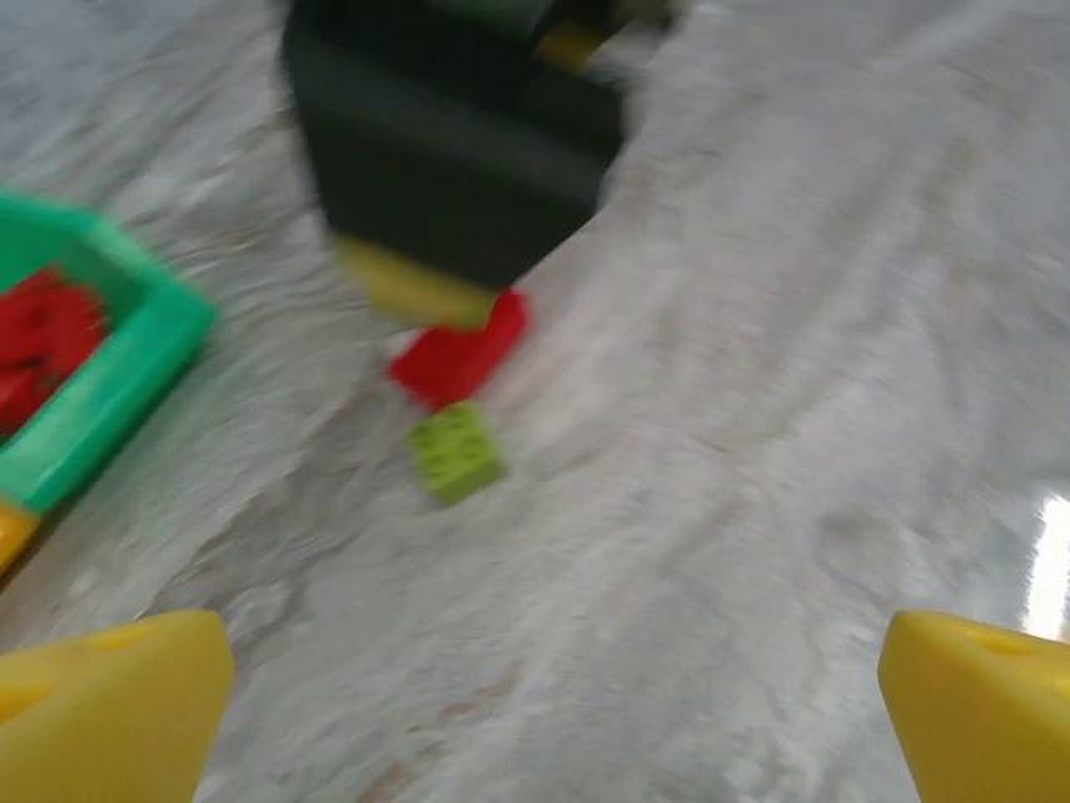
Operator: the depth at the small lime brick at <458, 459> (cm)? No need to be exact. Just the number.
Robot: 26
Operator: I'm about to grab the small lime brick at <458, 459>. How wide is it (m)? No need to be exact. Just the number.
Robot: 0.03
